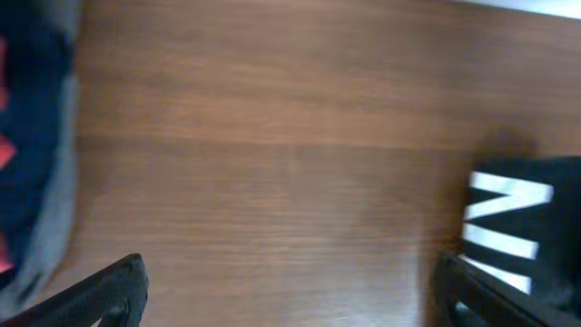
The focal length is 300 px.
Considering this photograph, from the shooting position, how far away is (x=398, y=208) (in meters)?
0.278

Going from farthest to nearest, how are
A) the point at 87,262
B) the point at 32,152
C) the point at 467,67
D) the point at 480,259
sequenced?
the point at 467,67
the point at 480,259
the point at 87,262
the point at 32,152

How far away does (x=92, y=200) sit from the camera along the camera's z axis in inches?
8.90

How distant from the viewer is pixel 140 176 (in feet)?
0.764

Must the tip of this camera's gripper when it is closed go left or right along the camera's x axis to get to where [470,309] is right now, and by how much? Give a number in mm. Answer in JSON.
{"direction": "right", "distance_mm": 48}

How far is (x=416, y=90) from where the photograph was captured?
280mm

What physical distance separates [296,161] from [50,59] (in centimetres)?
18.4

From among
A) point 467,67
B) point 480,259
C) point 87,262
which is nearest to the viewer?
point 87,262

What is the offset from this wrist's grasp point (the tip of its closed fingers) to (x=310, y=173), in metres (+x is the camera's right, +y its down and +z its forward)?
(0.017, -0.025, 0.165)

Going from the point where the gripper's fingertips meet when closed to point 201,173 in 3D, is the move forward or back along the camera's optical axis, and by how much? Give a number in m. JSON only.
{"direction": "forward", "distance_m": 0.147}

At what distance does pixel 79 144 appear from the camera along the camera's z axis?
225mm

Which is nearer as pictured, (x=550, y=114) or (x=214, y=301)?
(x=214, y=301)

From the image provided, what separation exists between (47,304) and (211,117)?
194 mm

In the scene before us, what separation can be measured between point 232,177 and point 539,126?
323mm

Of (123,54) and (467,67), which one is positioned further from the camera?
(467,67)

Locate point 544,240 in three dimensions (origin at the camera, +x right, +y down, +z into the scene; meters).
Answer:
(0.204, 0.061, 0.235)

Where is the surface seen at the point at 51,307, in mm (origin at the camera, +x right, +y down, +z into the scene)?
(-51, 30, 62)

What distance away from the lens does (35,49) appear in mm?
177

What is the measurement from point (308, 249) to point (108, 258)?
0.161 m

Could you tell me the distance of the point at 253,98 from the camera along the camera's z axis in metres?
0.250

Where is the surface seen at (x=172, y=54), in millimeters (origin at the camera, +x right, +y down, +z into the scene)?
(-96, -88, 237)

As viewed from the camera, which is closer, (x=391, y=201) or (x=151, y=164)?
(x=151, y=164)

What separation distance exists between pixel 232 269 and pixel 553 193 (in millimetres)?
267

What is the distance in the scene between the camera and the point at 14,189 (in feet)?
0.584

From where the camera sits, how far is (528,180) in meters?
0.240

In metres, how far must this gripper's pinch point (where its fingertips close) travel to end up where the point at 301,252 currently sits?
0.170

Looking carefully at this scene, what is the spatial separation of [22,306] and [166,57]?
0.204 meters
